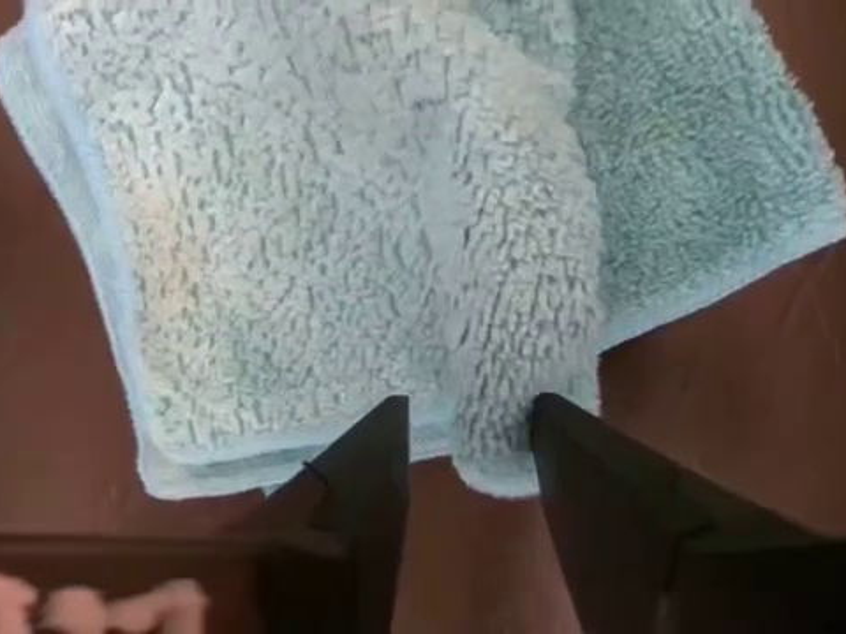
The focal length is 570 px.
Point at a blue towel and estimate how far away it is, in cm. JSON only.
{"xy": [379, 212], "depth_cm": 13.7}
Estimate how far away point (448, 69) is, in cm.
12.2
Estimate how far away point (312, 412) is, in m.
0.147
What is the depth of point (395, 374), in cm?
14.3
